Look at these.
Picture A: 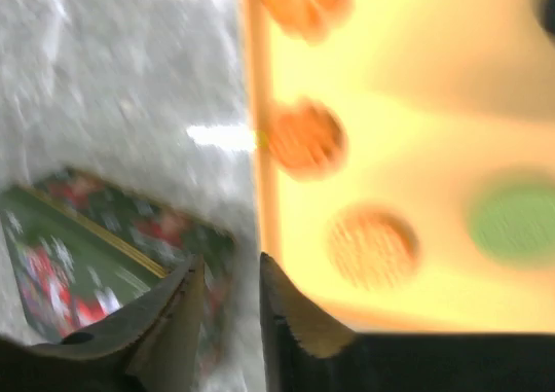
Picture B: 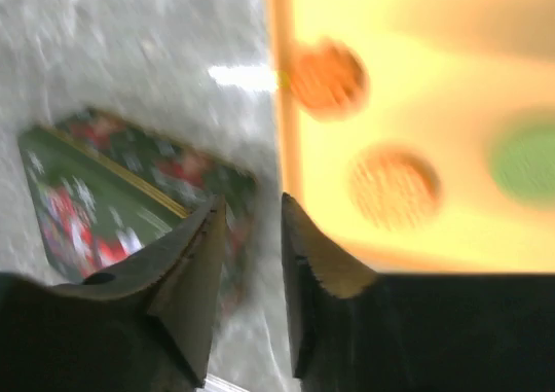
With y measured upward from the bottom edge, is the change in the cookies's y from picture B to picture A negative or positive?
Negative
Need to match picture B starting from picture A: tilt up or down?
Down
